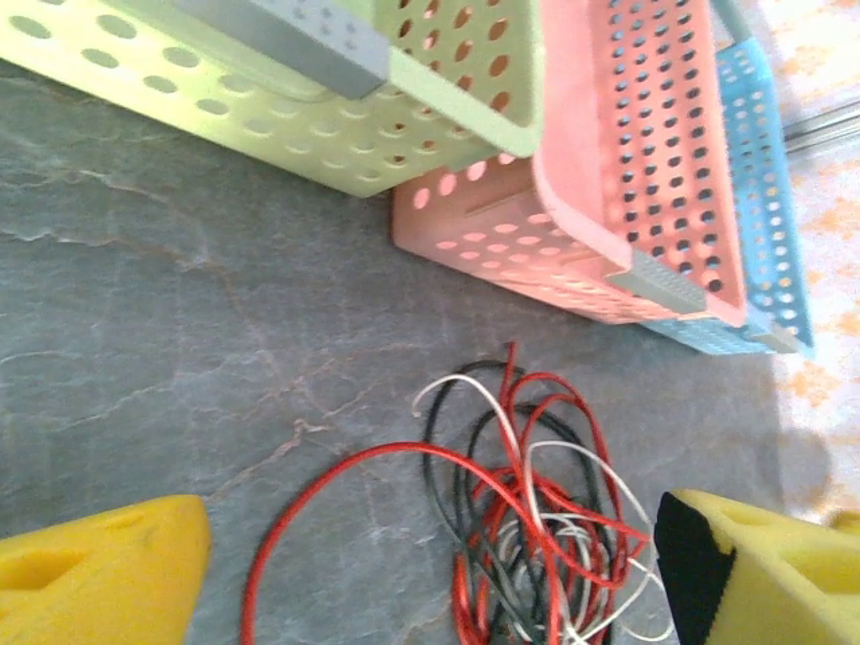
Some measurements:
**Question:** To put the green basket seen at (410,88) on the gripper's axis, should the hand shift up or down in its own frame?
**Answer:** Up

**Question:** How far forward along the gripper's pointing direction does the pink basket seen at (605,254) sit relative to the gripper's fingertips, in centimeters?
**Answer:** About 11.5 cm

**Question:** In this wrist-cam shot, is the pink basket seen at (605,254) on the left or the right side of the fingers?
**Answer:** Right

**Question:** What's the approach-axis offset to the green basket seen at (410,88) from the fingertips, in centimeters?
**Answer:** About 7.1 cm

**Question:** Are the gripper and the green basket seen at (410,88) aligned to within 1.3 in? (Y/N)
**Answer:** N

